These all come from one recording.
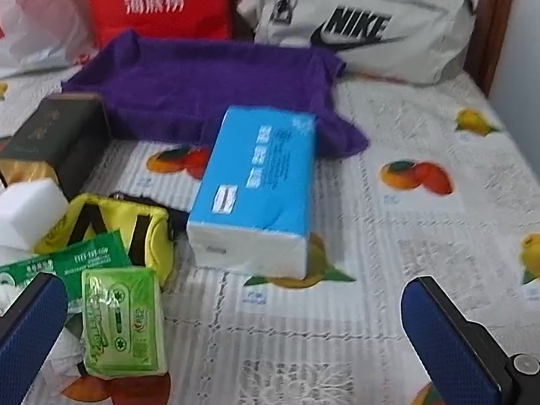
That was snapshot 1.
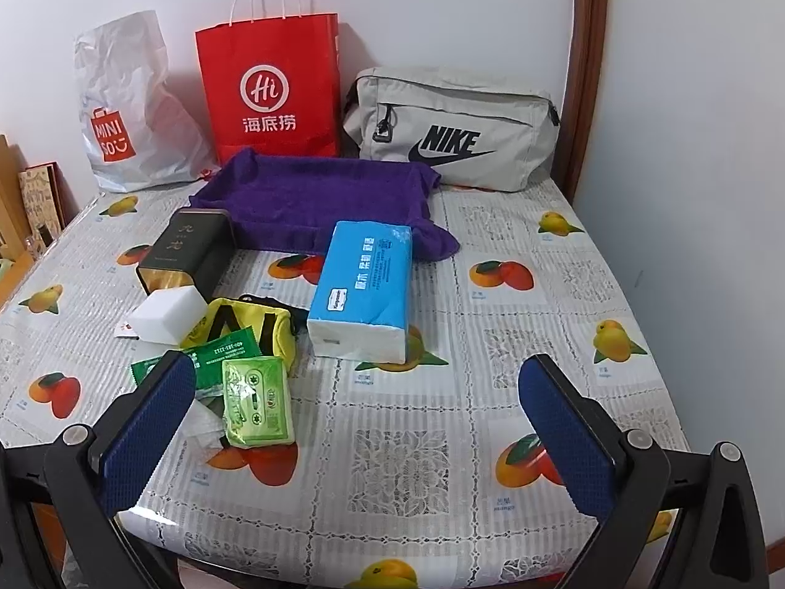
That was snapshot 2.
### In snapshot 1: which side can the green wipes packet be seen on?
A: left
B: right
A

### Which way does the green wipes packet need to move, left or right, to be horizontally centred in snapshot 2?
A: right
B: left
A

